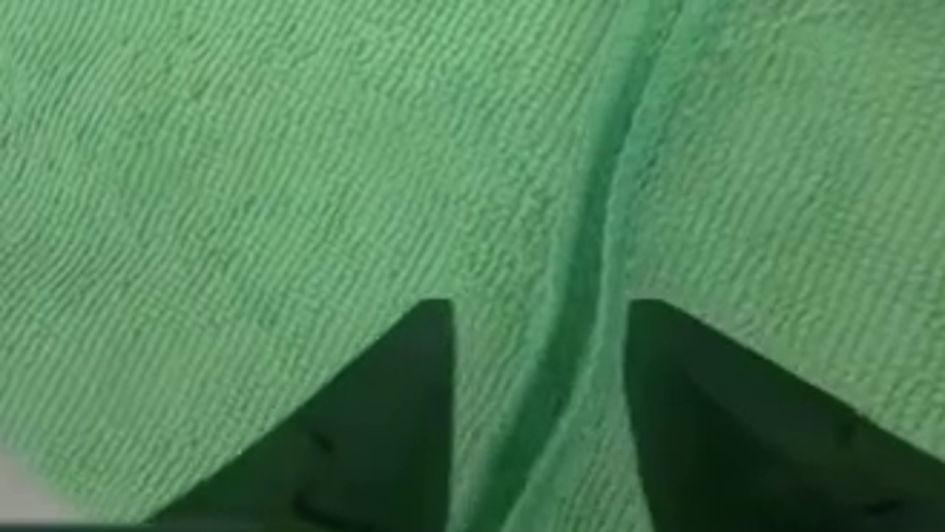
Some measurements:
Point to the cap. No cap in view, so I can't say.
